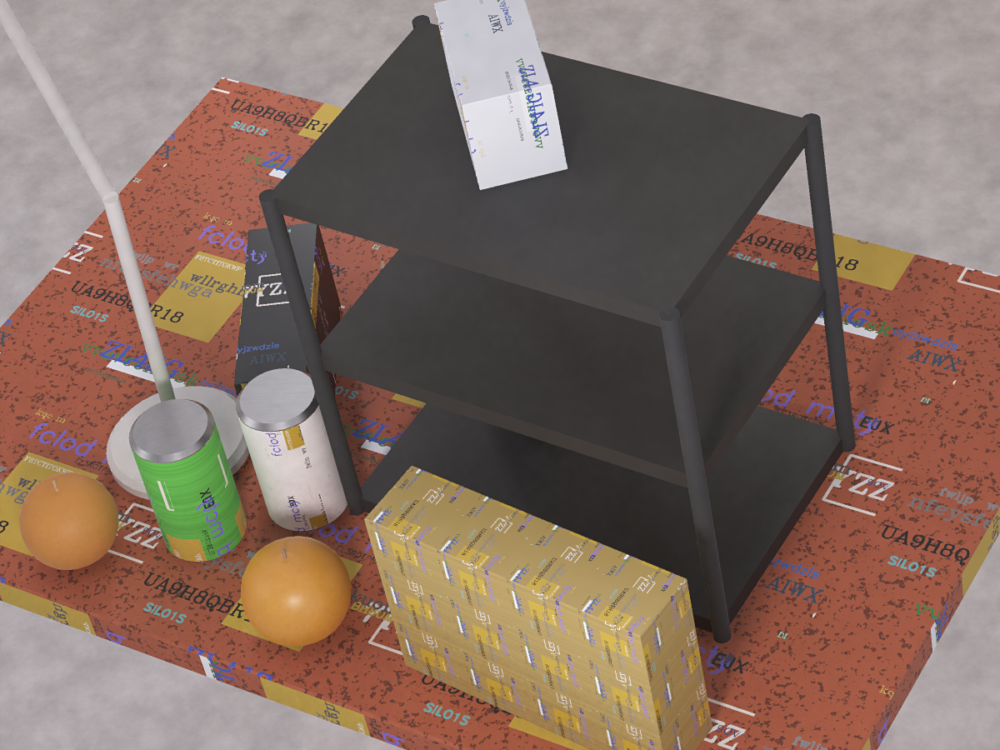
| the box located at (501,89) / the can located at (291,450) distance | 38 cm |
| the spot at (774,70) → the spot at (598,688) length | 203 cm |
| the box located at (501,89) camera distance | 200 cm |
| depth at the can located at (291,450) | 223 cm |
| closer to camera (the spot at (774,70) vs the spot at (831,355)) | The spot at (831,355) |
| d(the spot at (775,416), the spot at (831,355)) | 11 cm |
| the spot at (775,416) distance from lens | 229 cm |
